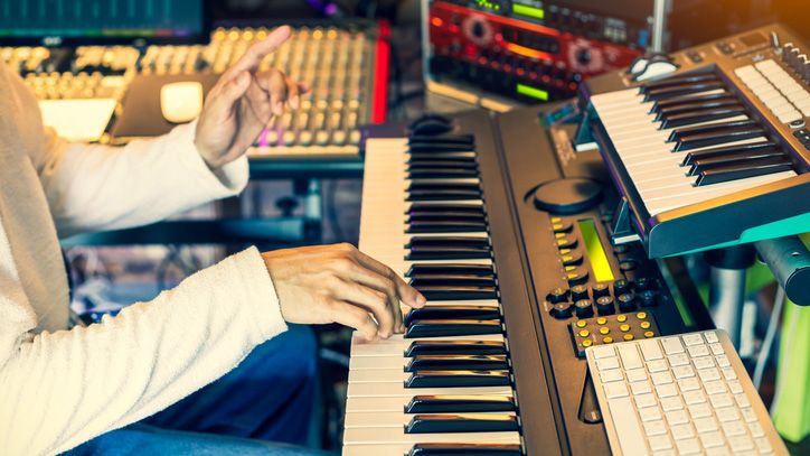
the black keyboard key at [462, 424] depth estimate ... 47 inches
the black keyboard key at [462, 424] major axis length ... 4 inches
